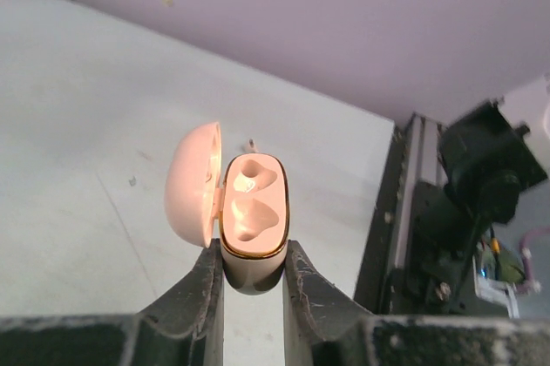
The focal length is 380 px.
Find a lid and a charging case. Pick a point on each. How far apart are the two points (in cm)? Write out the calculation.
Lid: at (193, 179), depth: about 11.2 cm
Charging case: at (248, 202), depth: about 12.5 cm
Difference in the image plane: about 1.7 cm
Depth difference = 12.5 - 11.2 = 1.3 cm
Straight-line distance = sqrt(difference in the image plane^2 + depth difference^2) = sqrt(1.7^2 + 1.3^2) = 2.1 cm
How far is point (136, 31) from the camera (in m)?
0.667
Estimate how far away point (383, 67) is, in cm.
63.1
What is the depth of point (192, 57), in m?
0.636
